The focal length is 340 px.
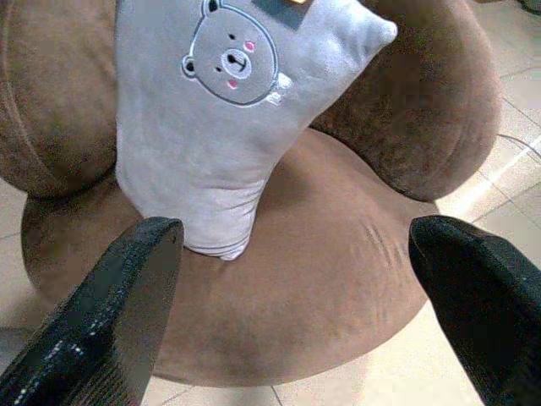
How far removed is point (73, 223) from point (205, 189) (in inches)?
11.07

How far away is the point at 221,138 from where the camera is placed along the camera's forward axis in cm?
34.5

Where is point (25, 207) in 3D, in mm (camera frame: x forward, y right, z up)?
(588, -411, -14)

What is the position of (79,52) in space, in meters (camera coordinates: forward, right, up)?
(0.497, -0.270, 0.212)

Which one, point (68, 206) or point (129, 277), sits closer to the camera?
point (129, 277)

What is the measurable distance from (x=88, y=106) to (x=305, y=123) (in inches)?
14.56

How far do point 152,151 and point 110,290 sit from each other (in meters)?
0.360

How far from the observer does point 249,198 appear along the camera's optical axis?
0.438 m

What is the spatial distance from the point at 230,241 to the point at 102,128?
28.6 centimetres

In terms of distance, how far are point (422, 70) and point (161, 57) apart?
460 millimetres

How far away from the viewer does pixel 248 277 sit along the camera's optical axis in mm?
509

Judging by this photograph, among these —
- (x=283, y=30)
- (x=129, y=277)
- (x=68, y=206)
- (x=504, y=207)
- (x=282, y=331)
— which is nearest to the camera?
(x=129, y=277)

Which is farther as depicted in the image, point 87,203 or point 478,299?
point 87,203

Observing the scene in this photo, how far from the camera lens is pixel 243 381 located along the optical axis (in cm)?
50.2

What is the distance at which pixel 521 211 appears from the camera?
1194mm

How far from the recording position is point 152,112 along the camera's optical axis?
36.5cm

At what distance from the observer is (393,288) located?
55.7 cm

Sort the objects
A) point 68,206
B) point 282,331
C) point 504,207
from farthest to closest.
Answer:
point 504,207 → point 68,206 → point 282,331

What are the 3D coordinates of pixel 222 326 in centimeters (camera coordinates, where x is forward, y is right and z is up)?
(48.1, -6.2, -17.7)

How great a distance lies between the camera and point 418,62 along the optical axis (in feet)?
1.926

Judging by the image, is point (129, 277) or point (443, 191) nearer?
point (129, 277)

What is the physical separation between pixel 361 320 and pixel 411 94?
39.7 centimetres

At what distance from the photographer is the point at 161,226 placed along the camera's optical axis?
3.49 inches
